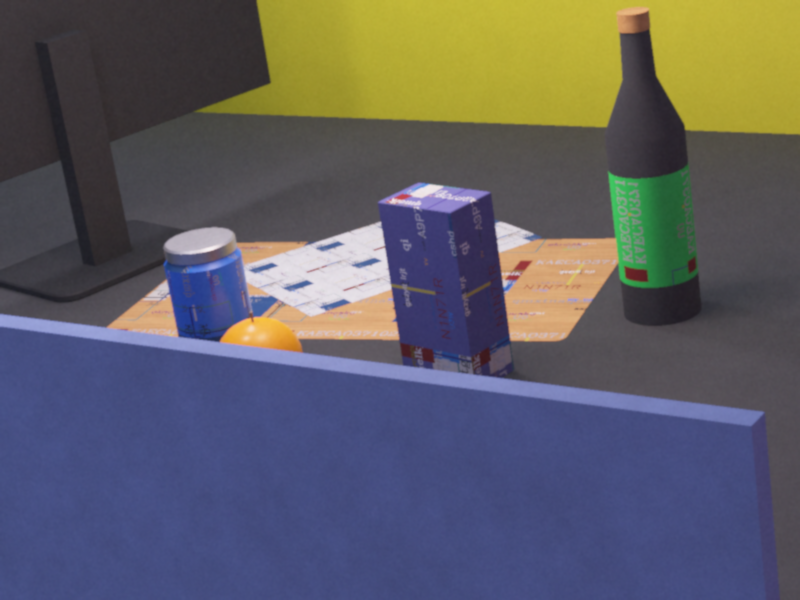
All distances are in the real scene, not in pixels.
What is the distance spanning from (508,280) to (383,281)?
14.3 cm

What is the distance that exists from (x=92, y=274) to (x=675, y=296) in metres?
0.73

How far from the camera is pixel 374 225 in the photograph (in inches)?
86.09

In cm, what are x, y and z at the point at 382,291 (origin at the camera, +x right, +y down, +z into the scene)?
(-1.9, -0.9, 197.2)

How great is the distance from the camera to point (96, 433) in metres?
1.42

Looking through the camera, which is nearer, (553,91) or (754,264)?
(754,264)

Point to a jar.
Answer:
[206, 283]

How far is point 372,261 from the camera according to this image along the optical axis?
81.40 inches

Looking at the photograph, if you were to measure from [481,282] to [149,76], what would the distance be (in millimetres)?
703

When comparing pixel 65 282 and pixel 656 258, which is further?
pixel 65 282

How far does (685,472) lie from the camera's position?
3.682ft

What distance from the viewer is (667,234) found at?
5.715ft

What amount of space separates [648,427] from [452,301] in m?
0.55

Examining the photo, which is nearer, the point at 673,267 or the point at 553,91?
the point at 673,267

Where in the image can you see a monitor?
(102, 97)

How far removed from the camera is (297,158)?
98.77 inches

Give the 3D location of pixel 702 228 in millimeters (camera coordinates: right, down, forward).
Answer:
(332, -78, 2015)

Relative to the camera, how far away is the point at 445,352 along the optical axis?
169.4cm

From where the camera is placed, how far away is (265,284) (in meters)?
2.05
